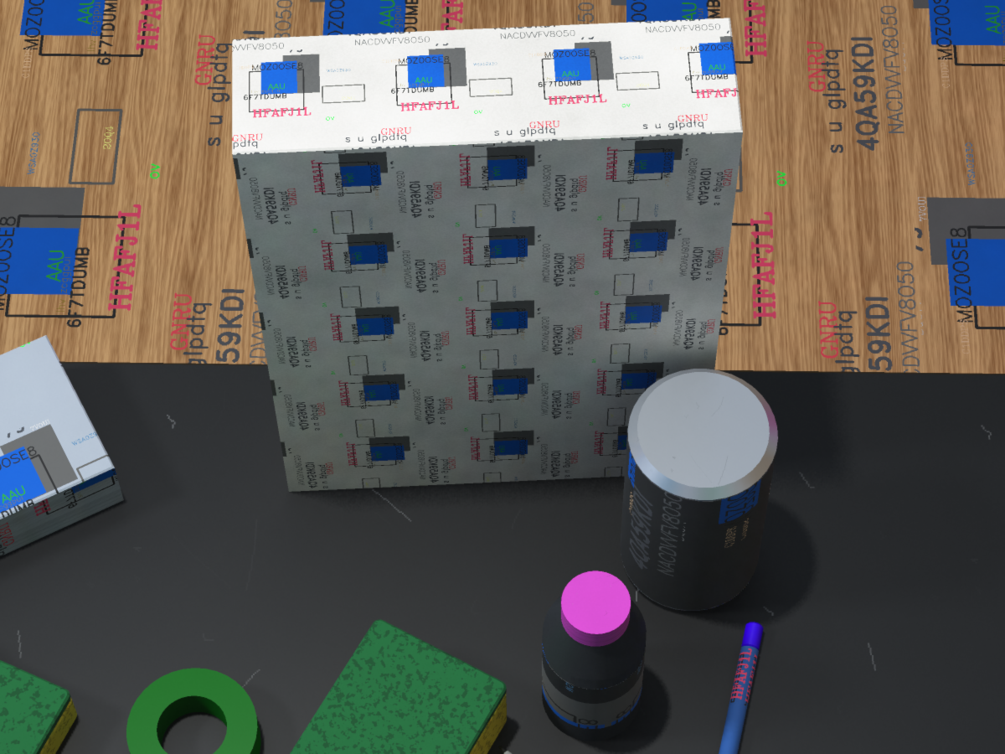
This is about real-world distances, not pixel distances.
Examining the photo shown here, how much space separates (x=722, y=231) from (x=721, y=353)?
1178 millimetres

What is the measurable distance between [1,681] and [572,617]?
0.27m

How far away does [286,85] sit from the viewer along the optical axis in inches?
42.42

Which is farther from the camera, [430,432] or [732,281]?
[732,281]

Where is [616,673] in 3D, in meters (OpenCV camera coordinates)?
(0.050, 0.130, 1.186)

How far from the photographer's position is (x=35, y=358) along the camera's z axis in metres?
1.31

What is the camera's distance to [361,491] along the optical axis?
51.67 inches

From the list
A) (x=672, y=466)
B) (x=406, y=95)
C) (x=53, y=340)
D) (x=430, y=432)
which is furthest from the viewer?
(x=53, y=340)

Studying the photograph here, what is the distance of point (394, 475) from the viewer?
130.2cm

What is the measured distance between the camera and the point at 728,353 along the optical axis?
2.30m

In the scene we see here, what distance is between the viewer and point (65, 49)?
2.47 metres

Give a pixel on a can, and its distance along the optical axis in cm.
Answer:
[696,488], 117.5 cm

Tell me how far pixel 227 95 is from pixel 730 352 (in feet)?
1.70

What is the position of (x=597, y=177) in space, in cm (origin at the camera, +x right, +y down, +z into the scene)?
(3.8, -8.0, 108.8)

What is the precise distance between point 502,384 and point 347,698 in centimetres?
15.7

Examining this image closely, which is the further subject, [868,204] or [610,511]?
[868,204]

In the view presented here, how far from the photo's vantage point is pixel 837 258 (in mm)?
2348

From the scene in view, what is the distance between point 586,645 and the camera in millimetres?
1176
